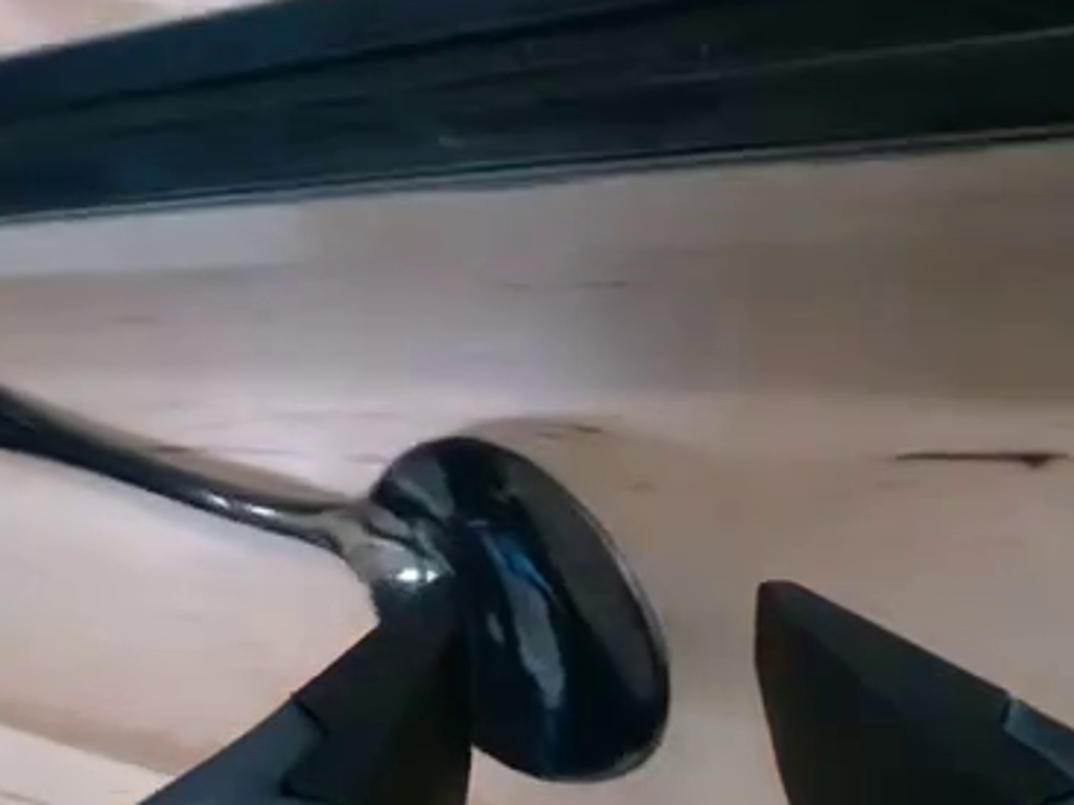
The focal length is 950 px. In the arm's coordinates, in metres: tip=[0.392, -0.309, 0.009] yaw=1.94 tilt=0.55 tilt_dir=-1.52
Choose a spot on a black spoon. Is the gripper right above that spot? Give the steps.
Black spoon: pixel (507, 630)
Spot straight below the gripper: (662, 599)
Offset right in the image ≈ -0.015 m
Offset up in the image ≈ -0.004 m
Image right, in the arm's axes = (cos(yaw), sin(yaw)) = (cos(1.94), sin(1.94)) = (-0.361, 0.933)
Image up, in the arm's axes = (-sin(yaw), cos(yaw)) = (-0.933, -0.361)
Move = offset right × image right + offset up × image up = -0.015 × (-0.361, 0.933) + (-0.004) × (-0.933, -0.361) = (0.009, -0.013) m
Goal = tip + move = (0.392, -0.309) + (0.009, -0.013) = (0.401, -0.322) m
Length of the move = √(0.009² + (-0.013)²) = 0.016 m
Lined up (within 0.02 m)? 0.016 < 0.02, so yes
